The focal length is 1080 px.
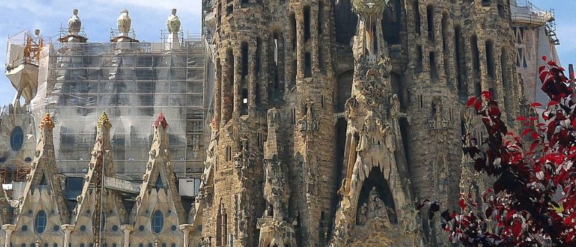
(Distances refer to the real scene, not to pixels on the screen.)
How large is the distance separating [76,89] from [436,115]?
22.1 m

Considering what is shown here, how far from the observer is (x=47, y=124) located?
184 feet

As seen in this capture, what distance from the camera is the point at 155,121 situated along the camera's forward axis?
58818mm

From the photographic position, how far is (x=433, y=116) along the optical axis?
4973cm

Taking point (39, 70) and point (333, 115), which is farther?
point (39, 70)

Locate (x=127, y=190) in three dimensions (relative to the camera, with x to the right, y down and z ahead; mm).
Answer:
(-8431, 3515, 56521)

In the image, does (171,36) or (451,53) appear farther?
(171,36)

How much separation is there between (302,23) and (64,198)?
623 inches

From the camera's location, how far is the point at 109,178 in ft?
184

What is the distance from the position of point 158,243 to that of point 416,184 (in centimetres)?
1364

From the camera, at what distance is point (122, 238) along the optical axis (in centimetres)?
5460

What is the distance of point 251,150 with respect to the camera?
49.9 m

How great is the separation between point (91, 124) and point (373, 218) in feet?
65.3

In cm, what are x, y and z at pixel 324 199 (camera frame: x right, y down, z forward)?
(160, 340, 4887)

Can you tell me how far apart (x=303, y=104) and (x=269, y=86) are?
2.54 m

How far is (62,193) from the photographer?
5576 centimetres

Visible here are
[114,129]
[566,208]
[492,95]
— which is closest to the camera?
[566,208]

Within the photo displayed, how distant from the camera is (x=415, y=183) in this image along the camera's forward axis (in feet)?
162

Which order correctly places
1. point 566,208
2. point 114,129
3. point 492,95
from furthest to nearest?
point 114,129, point 492,95, point 566,208

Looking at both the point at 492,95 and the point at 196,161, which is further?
the point at 196,161

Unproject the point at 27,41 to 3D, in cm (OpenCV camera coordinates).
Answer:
(-1622, -512, 6637)

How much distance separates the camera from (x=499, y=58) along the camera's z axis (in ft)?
169

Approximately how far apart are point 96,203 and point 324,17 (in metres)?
14.9
